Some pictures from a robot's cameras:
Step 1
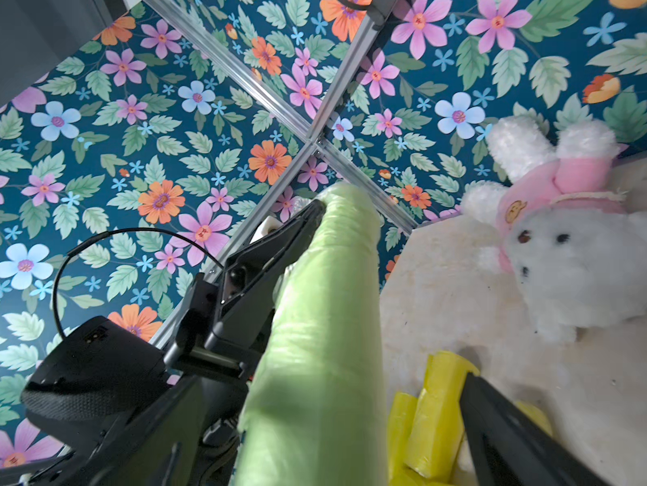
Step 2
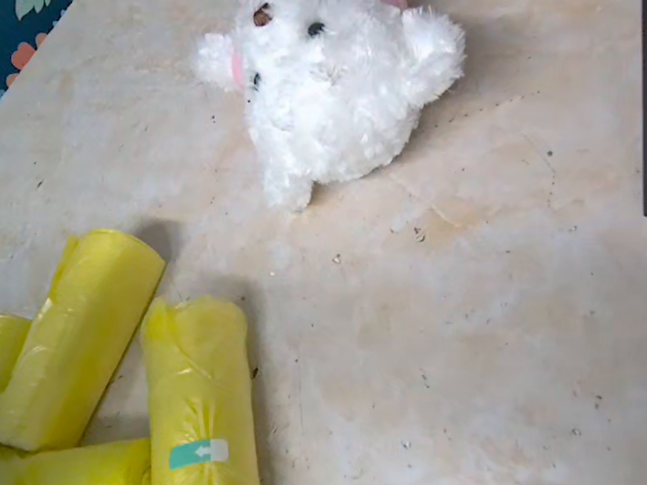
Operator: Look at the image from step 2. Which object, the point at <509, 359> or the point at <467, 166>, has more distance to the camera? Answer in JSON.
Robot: {"value": "point at <467, 166>"}
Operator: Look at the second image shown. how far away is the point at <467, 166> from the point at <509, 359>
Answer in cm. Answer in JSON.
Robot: {"value_cm": 12.1}
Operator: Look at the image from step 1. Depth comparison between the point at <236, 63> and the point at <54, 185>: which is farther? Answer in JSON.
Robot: {"value": "point at <236, 63>"}
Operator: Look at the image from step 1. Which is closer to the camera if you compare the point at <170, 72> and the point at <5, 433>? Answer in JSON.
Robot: {"value": "point at <5, 433>"}
